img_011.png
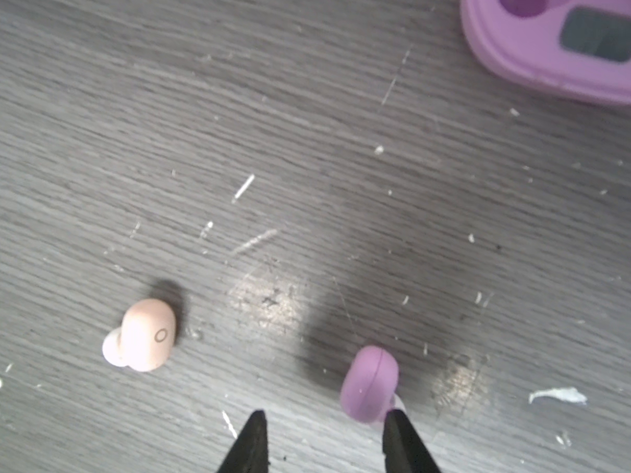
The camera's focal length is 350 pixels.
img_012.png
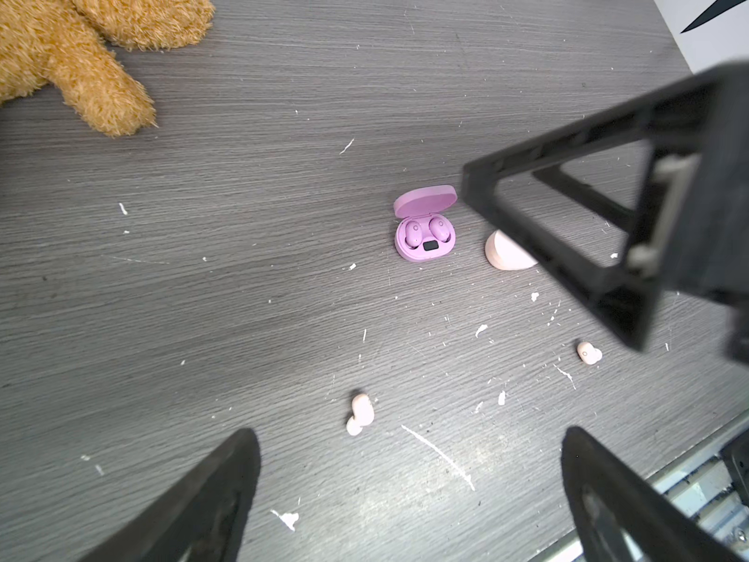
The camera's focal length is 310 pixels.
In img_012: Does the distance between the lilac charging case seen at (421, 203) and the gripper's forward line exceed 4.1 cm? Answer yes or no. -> no
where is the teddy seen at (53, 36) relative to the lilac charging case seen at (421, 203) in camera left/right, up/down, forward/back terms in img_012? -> left by 25.8 cm / up by 9.7 cm / back by 5.8 cm
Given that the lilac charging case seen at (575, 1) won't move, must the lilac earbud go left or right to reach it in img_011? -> right
